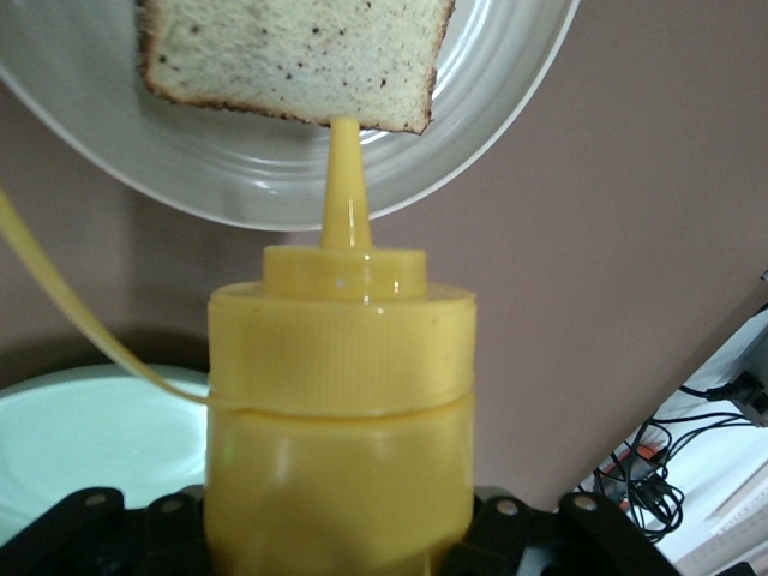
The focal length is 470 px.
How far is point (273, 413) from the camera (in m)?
0.08
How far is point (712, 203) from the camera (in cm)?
31.2
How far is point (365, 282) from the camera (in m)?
0.09
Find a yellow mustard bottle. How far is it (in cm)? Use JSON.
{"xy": [342, 357], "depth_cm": 8.3}
